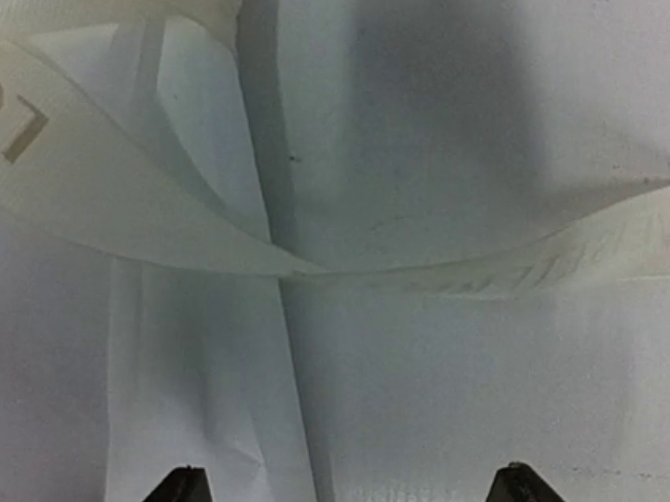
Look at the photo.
How far away from the viewer does the point at column 209, row 173 sit?
About 0.136 m.

Q: distance between the point at column 209, row 173 and the point at column 632, row 453?
About 0.130 m.

Straight-line distance, the point at column 485, row 377 to the point at column 635, row 333?
About 0.039 m.

What is the depth value of the point at column 551, row 78?
About 0.122 m.

Camera distance of the point at column 485, row 377?
About 0.125 m.

